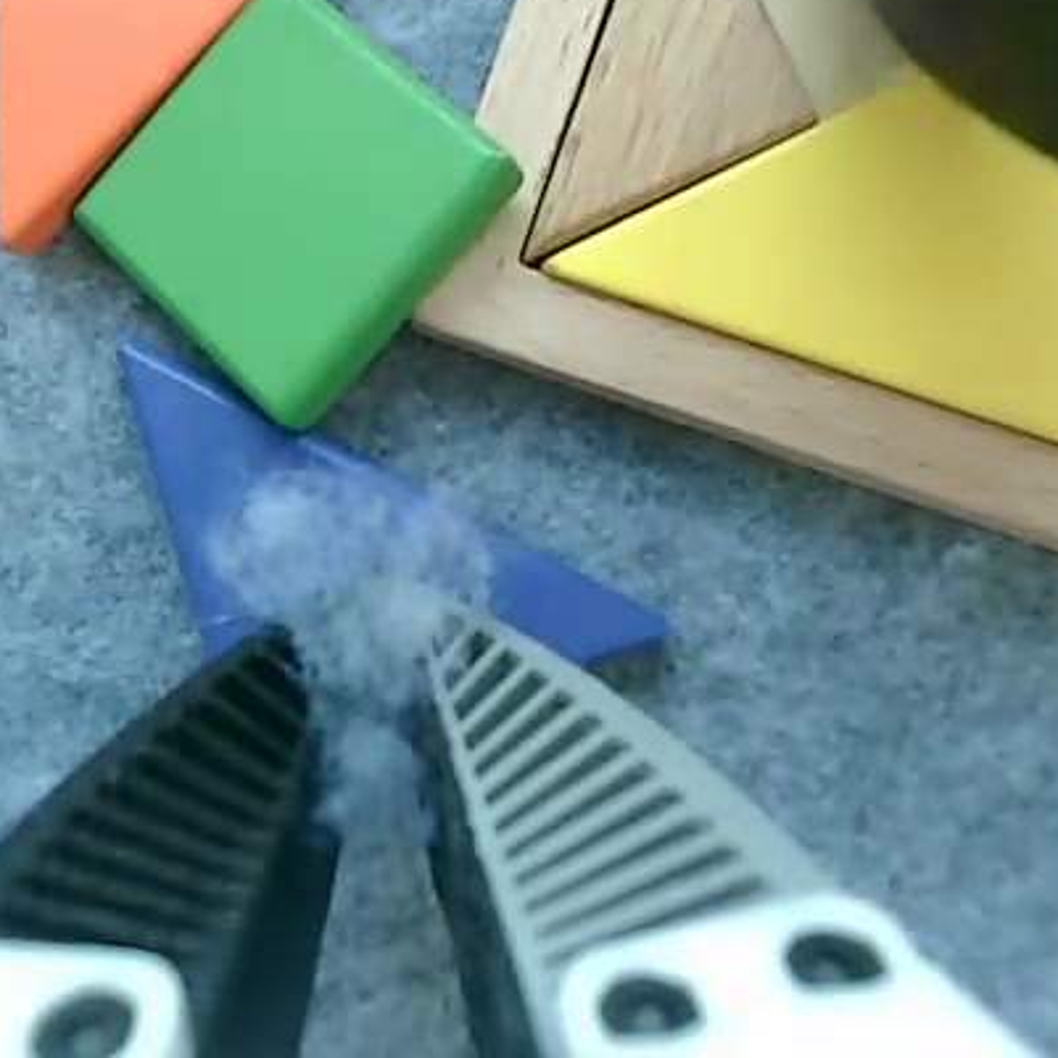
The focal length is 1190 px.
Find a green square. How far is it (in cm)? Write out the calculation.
Pixel: (304, 188)
Edges: (186, 326), (405, 69)
Size in pixels = sqrt((405 - 186)^2 + (326 - 69)^2) = 338 px
Physical size ≈ 3.4 cm
Depth = focal length * physical size / size in pixels = 1190 * 3.4 / 338 = 12.0 cm
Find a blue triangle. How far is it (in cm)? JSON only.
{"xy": [209, 444], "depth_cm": 12.4}
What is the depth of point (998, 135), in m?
0.123
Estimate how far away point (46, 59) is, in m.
0.127
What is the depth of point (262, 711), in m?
0.108
